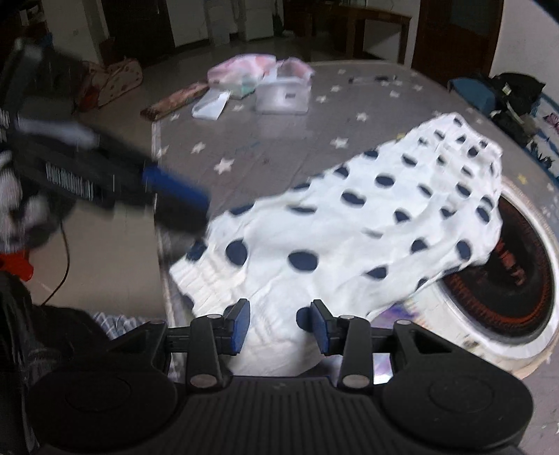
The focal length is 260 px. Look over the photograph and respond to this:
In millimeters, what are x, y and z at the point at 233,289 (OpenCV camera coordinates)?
(-34, 34, 188)

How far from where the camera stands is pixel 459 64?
1.49 m

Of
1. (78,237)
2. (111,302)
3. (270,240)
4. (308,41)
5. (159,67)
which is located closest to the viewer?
(270,240)

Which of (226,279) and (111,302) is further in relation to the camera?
(111,302)

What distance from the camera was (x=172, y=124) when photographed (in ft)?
1.32

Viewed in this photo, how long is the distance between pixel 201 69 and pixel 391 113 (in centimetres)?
309.5

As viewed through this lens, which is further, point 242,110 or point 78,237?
point 78,237

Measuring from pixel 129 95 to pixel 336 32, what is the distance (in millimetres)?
2994

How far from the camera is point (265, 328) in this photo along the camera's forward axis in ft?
0.56

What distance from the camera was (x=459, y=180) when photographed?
264 millimetres

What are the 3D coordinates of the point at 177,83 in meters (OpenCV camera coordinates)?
(-1.118, -1.753, 2.302)

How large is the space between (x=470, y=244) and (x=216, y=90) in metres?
0.45

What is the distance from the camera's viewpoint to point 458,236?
20.9cm

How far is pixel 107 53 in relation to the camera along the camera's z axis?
2517 millimetres

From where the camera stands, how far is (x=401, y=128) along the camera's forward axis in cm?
36.3

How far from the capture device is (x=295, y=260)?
0.635 ft

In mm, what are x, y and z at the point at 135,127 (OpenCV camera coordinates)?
(-1193, -962, 1764)

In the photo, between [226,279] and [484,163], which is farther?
[484,163]

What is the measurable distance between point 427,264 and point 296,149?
22.2 cm

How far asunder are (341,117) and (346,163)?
0.497 feet

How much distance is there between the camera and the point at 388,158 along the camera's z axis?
29.0 centimetres

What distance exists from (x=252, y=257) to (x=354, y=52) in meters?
3.54

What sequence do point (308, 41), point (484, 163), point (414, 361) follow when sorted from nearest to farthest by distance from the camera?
1. point (414, 361)
2. point (484, 163)
3. point (308, 41)
